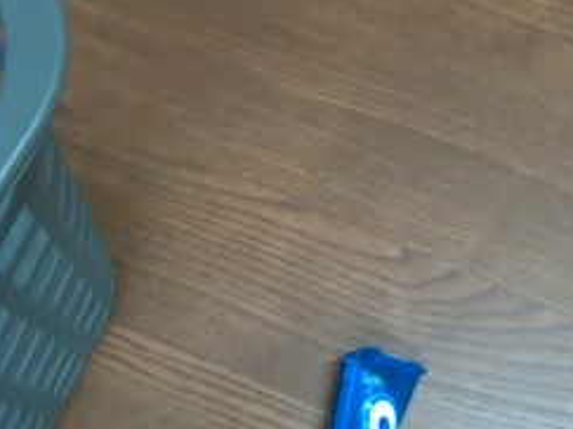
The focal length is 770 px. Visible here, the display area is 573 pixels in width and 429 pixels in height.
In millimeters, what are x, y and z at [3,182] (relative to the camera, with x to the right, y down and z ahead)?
(-84, -9, 256)

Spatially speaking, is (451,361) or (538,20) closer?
(451,361)

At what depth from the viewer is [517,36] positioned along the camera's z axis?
581mm

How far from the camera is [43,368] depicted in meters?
0.41

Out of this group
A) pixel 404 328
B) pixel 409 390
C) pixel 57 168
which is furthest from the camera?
pixel 404 328

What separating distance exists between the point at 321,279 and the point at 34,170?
248mm

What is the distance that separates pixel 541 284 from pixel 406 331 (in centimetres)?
10.0

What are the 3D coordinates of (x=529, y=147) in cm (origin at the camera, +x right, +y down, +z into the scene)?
(17.7, -5.0, 54.7)

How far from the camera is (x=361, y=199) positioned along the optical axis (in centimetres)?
54.0

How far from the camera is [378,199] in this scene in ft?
1.77

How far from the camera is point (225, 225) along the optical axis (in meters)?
0.54

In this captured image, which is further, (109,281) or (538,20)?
(538,20)

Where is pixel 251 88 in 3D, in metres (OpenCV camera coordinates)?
(-0.022, -0.089, 0.576)

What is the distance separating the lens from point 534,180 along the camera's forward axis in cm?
53.7

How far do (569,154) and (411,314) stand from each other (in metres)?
0.17

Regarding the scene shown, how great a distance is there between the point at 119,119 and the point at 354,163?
16.6 cm

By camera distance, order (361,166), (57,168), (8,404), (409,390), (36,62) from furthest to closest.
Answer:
(361,166), (409,390), (8,404), (57,168), (36,62)

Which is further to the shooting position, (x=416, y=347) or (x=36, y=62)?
(x=416, y=347)

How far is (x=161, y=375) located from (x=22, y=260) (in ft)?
0.63

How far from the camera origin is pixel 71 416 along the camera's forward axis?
0.50 m

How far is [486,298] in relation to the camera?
0.51 meters

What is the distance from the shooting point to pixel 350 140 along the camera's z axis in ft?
1.83
